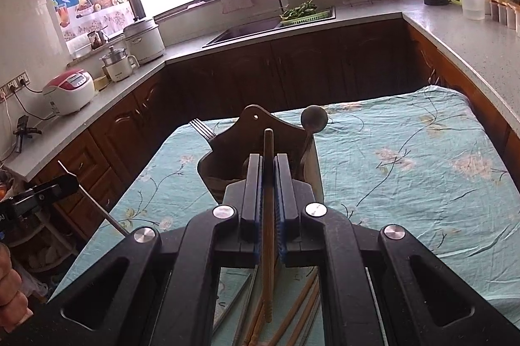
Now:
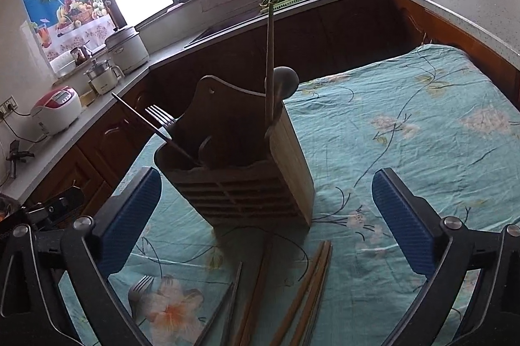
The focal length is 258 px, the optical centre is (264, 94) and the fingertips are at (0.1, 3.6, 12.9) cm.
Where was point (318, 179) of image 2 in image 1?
[327, 196]
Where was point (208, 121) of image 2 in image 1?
[250, 142]
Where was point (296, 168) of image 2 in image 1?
[316, 187]
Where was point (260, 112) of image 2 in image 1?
[298, 142]
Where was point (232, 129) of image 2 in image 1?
[271, 151]
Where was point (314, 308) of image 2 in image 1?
[317, 300]
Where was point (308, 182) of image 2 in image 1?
[321, 199]
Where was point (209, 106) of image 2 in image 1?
[251, 129]
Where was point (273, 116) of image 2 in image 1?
[306, 145]
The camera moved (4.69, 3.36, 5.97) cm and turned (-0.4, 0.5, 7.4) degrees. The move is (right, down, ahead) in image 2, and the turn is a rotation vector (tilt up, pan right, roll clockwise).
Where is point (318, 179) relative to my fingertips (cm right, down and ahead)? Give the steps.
Same point in image 1: (327, 196)
Lens distortion: too large to triangulate
Depth by eye: about 32.8 cm
Right of the camera: about 7.2 cm
Down from the camera: about 11.5 cm
From the fingertips = (right, down, depth) - fingertips = (7.2, 11.5, 32.8) - (0.1, 3.6, 12.9) = (7.1, 7.9, 19.9) cm
Between the fingers? no
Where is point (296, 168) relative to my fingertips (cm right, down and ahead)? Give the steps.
Same point in image 1: (316, 187)
Lens distortion: too large to triangulate
Depth by eye: about 25.8 cm
Right of the camera: about 3.3 cm
Down from the camera: about 7.7 cm
From the fingertips = (right, down, depth) - fingertips = (3.3, 7.7, 25.8) - (0.1, 3.6, 12.9) = (3.2, 4.1, 12.9) cm
Between the fingers? no
